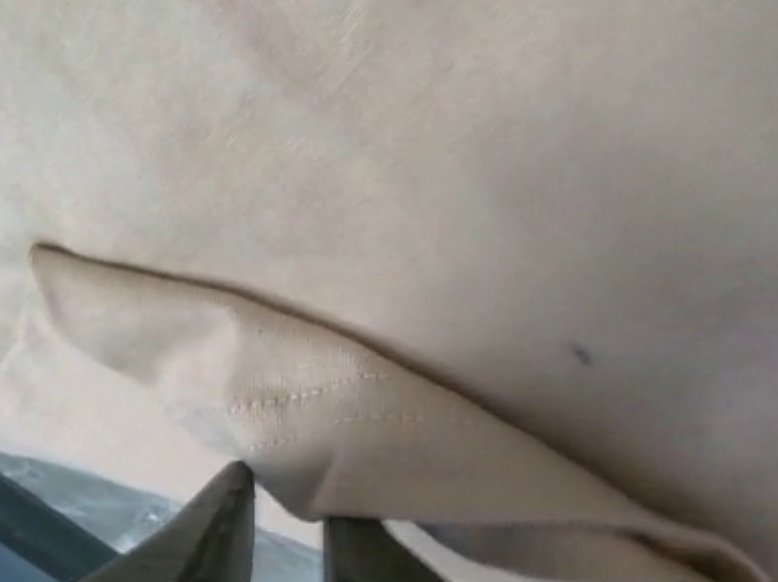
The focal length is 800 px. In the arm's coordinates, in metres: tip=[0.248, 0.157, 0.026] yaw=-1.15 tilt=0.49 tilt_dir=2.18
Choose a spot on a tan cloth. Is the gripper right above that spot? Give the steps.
Tan cloth: pixel (417, 192)
Going straight down, the gripper lands at: (318, 430)
Error right in the image ≈ 0.014 m
Error up in the image ≈ 0.066 m
Image right, in the arm's axes = (cos(yaw), sin(yaw)) = (cos(-1.15), sin(-1.15)) = (0.408, -0.913)
Image up, in the arm's axes = (-sin(yaw), cos(yaw)) = (0.913, 0.408)
Move = error right × image right + error up × image up = 0.014 × (0.408, -0.913) + 0.066 × (0.913, 0.408) = (0.066, 0.014) m
Target = tip + move = (0.248, 0.157) + (0.066, 0.014) = (0.314, 0.171) m
Distance to move = √(0.066² + 0.014²) = 0.067 m
Lined up (within 0.02 m)? 0.067 ≥ 0.02, so no
